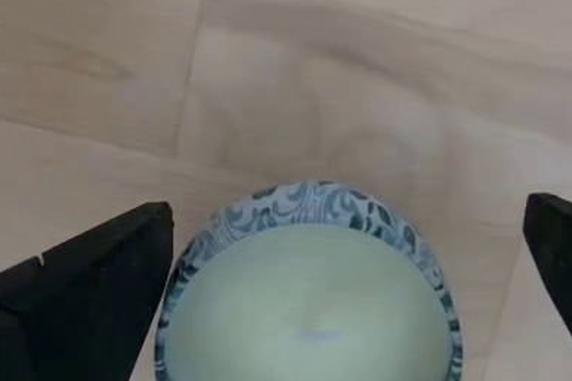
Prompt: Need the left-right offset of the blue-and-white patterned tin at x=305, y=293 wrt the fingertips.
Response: Best guess: 0.4 in left.

